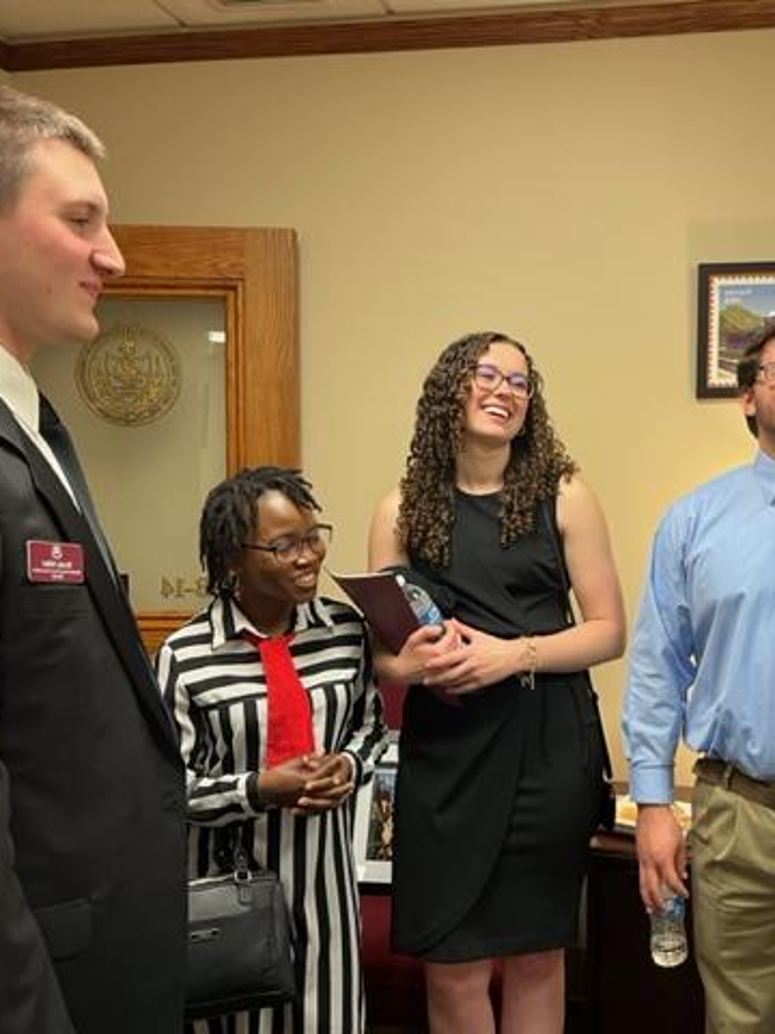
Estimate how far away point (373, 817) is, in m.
2.72
